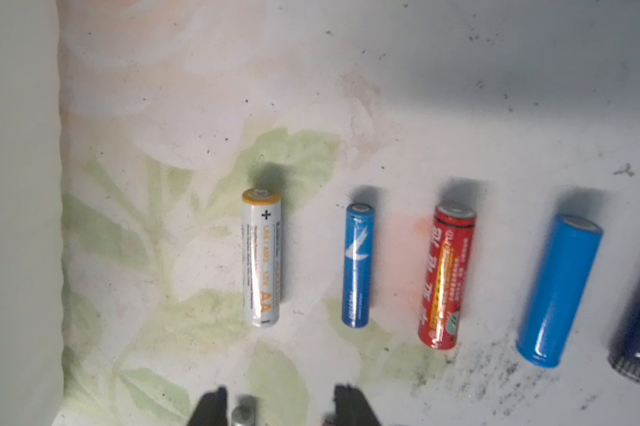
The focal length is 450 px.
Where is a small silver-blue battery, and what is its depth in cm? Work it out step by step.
Location: (359, 234)
Edges: (355, 327), (360, 203)
Size in pixels = sqrt((360 - 355)^2 + (327 - 203)^2) = 124 px
True size: about 4.5 cm
Distance = focal length * true size / size in pixels = 450 * 4.5 / 124 = 16.3 cm
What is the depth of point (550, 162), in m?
0.149
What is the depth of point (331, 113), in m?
0.157
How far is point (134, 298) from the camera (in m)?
0.191
